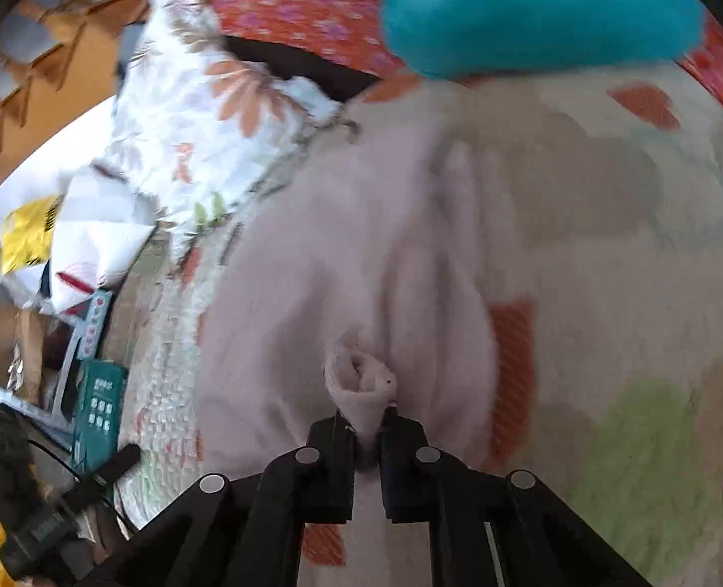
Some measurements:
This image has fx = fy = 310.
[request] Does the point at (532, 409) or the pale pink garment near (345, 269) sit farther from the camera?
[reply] the pale pink garment near (345, 269)
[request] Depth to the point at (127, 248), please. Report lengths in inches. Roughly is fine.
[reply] 26 in
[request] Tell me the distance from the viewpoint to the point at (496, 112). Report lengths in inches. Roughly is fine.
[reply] 8 in
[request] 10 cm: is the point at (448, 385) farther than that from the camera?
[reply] yes
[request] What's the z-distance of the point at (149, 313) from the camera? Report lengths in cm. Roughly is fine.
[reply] 59 cm
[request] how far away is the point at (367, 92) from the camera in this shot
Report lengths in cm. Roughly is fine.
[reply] 36 cm
